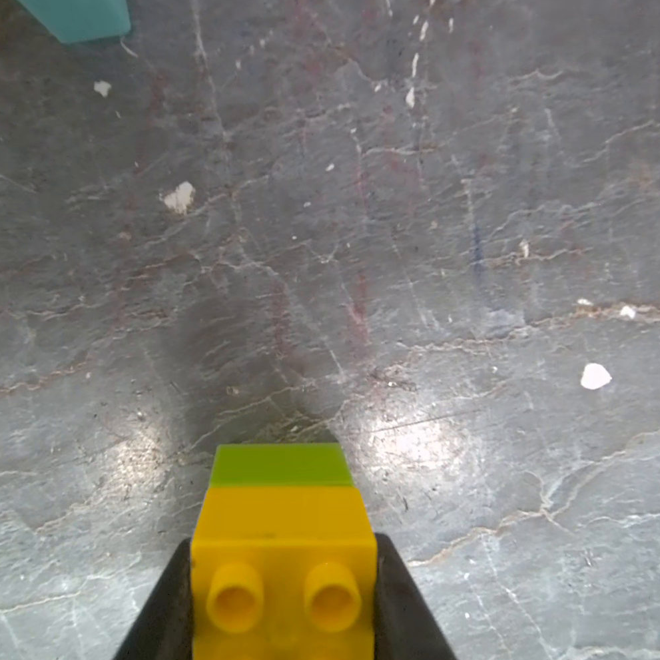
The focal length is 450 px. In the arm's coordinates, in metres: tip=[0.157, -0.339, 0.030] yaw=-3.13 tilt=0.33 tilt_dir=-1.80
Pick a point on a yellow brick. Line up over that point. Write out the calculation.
Yellow brick: pixel (282, 599)
Where the gripper would land: (284, 569)
Gap right in the image ≈ -0.002 m
Gap up in the image ≈ 0.010 m, after correcting for the viewing angle (in raw pixels, the point is below the landing spot)
Image right, in the arm's axes = (cos(yaw), sin(yaw)) = (cos(-3.13), sin(-3.13)) = (-1.000, -0.012)
Image up, in the arm's axes = (-sin(yaw), cos(yaw)) = (0.012, -1.000)
Move = gap right × image right + gap up × image up = -0.002 × (-1.000, -0.012) + 0.010 × (0.012, -1.000) = (0.002, -0.010) m
Goal = tip + move = (0.157, -0.339) + (0.002, -0.010) = (0.159, -0.349) m
Distance to move = √(0.002² + (-0.010)²) = 0.010 m
Lined up before the move (within 0.02 m)? 0.010 < 0.02, so yes
